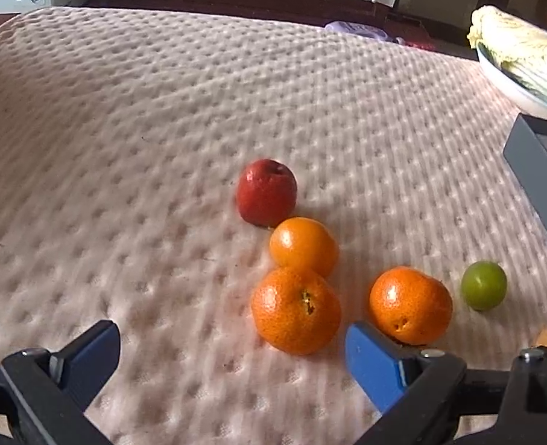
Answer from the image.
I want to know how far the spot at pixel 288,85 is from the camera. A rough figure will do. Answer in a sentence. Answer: From where the picture was taken, the spot at pixel 288,85 is about 15 inches away.
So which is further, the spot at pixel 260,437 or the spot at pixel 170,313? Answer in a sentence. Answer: In terms of distance to the camera, between the spot at pixel 260,437 and the spot at pixel 170,313 the larger belongs to the spot at pixel 170,313.
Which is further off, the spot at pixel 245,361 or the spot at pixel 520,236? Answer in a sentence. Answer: Of the spot at pixel 245,361 and the spot at pixel 520,236, the one sitting further away is the spot at pixel 520,236.
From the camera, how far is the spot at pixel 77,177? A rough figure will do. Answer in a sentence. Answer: Looking through the camera, the spot at pixel 77,177 is about 10 inches away.
